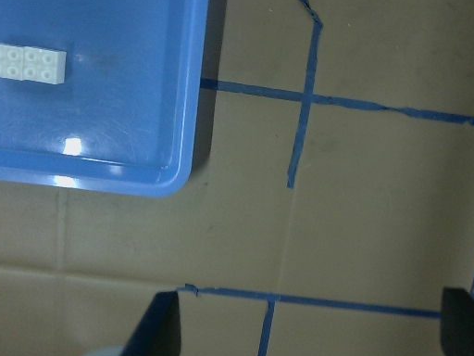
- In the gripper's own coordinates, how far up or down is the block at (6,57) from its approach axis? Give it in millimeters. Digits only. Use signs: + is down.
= -112
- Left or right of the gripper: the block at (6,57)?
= left
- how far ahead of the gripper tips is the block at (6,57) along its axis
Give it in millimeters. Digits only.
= 270
